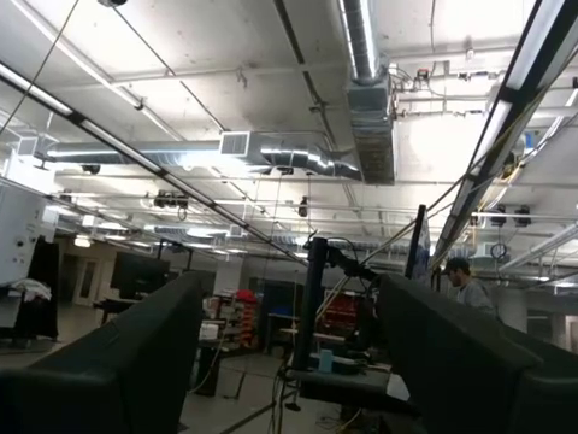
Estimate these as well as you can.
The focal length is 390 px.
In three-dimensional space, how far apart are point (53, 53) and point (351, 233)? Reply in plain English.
Somewhere around 14.0 feet.
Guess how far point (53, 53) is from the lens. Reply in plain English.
Estimated at 10.4 feet.
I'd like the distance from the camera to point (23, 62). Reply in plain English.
10.7 feet from the camera.
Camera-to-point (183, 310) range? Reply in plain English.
Its depth is about 0.3 feet.
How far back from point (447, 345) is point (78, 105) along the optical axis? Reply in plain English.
Estimated 12.5 feet.
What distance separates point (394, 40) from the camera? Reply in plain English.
Depth: 9.1 feet.
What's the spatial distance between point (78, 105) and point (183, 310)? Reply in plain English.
14.8 feet or so.
